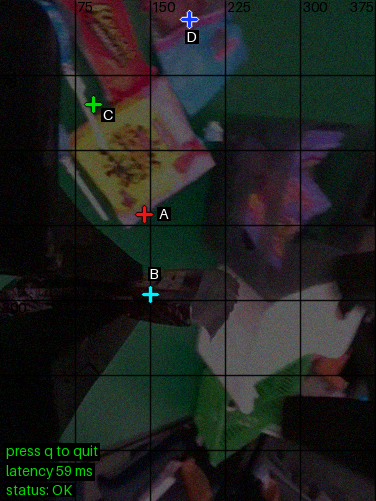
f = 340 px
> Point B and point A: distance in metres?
0.168 metres
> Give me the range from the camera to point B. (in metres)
0.087 metres
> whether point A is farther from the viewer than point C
yes
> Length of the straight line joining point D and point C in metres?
0.081 metres
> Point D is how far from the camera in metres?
0.208 metres
